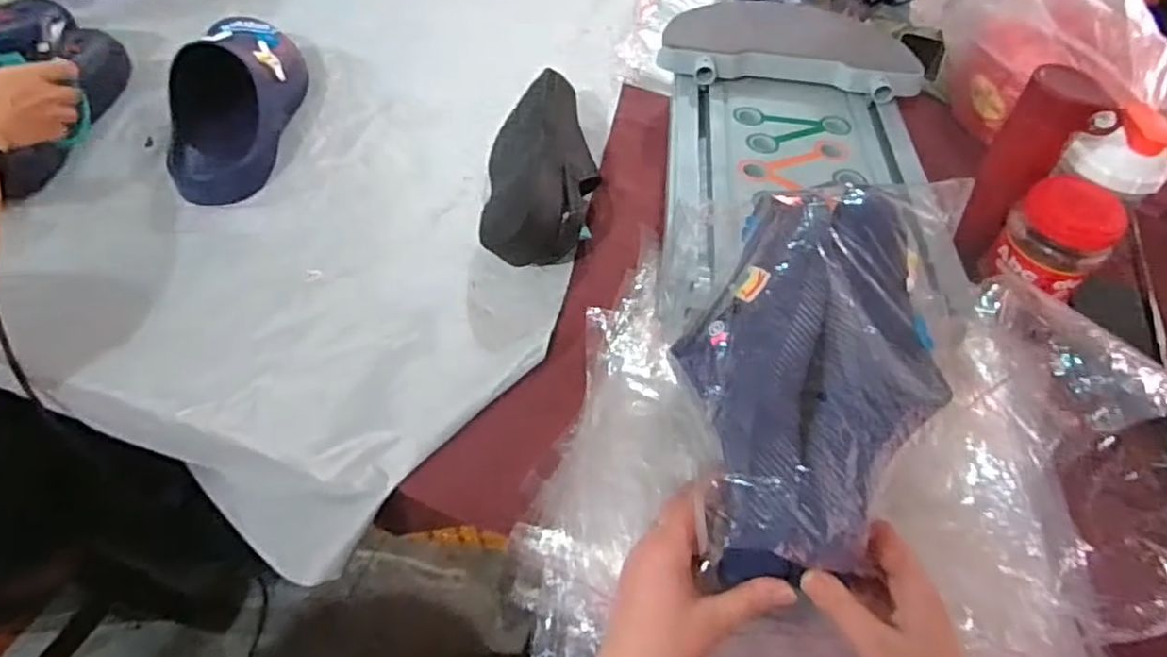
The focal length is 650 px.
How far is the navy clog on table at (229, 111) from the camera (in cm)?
77.7
